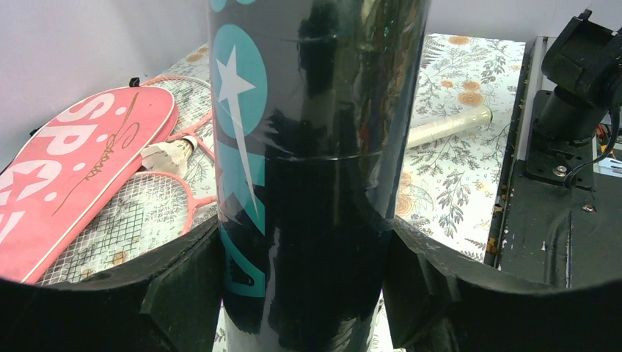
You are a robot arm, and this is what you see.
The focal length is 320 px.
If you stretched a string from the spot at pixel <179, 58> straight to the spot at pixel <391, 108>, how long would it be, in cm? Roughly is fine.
82
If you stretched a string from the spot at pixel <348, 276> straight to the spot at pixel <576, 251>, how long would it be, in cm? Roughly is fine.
35
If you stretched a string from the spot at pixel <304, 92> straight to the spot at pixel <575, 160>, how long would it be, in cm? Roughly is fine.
46
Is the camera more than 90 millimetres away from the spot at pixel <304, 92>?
nope
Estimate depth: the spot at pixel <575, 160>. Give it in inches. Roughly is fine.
16
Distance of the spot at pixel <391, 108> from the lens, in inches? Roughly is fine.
3
